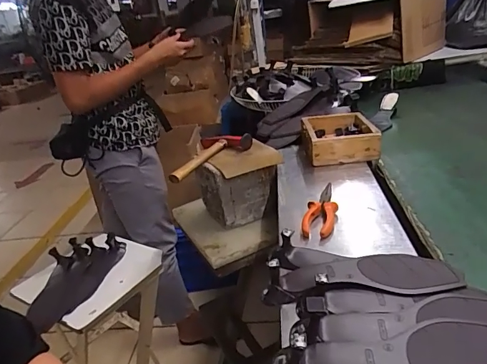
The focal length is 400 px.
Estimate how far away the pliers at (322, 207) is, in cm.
70.7
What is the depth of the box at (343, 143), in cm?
97.1
